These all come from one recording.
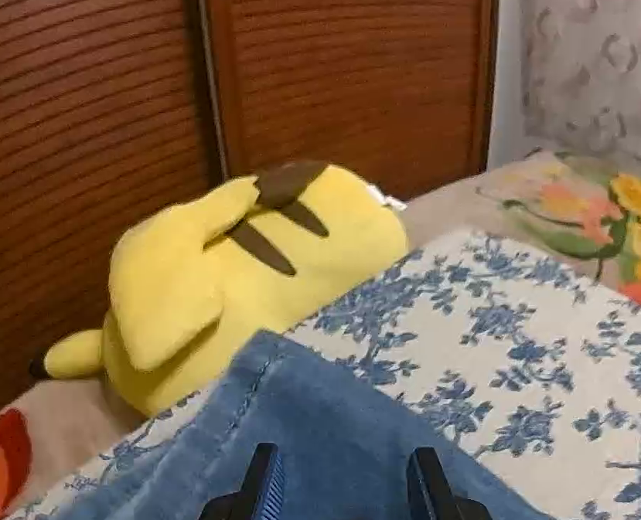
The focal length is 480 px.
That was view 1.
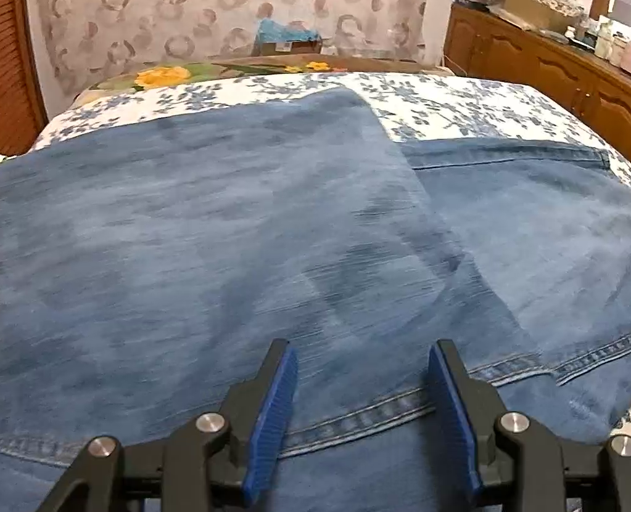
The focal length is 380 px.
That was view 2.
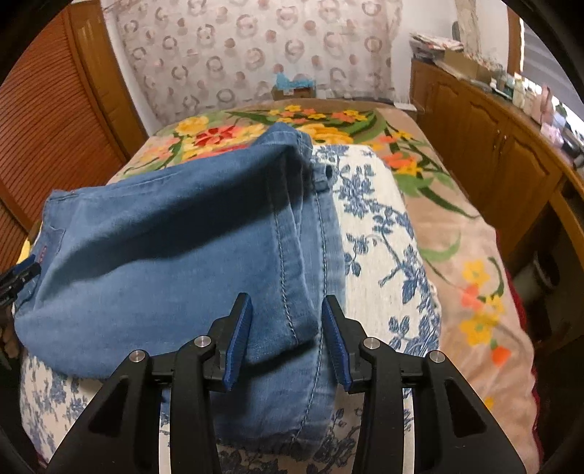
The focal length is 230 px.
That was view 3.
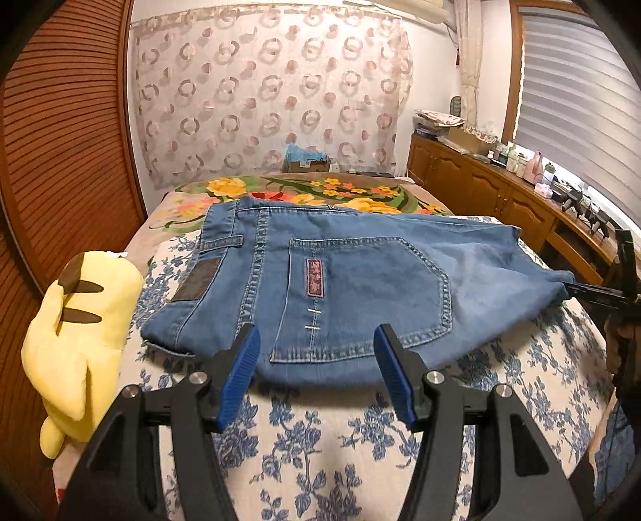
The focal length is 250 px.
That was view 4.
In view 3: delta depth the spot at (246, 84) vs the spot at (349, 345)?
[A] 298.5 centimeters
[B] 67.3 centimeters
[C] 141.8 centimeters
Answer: C
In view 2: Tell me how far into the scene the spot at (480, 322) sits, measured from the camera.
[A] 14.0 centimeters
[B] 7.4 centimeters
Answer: A
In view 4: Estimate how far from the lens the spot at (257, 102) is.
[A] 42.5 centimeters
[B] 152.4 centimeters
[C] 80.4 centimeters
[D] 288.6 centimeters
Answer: B
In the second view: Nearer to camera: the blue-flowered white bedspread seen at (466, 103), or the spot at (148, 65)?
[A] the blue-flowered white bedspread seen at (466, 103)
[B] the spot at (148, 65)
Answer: A
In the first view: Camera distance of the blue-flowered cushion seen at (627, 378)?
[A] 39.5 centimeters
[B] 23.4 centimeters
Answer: B
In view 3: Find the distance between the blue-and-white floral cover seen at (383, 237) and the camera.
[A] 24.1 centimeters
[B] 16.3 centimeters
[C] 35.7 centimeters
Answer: B
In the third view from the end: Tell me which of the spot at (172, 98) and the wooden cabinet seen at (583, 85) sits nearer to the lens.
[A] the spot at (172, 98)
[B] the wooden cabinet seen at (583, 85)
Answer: A
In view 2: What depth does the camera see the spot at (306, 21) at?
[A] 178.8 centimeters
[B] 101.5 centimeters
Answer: A
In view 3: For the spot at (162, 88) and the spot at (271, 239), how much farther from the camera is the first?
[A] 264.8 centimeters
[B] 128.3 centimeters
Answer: B
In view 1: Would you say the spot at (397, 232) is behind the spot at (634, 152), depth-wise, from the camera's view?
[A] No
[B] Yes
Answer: A
